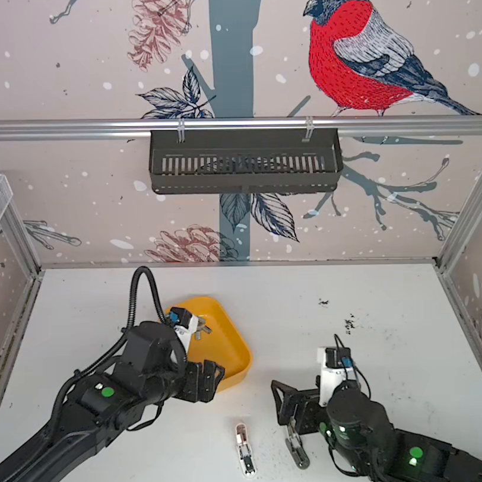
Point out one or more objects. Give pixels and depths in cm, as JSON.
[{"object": "white pink stapler body", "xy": [246, 454], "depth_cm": 86.9}, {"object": "black hanging wire basket", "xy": [310, 160], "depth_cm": 95.2}]
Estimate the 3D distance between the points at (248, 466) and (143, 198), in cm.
69.8
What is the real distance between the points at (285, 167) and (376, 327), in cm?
46.2
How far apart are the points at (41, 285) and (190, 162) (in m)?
0.567
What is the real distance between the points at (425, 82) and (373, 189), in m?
0.268
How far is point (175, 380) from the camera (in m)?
0.671
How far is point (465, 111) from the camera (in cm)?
94.6
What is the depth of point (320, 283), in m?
1.200
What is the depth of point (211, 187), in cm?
92.5
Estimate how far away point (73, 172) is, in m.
1.062
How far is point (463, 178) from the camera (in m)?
1.070
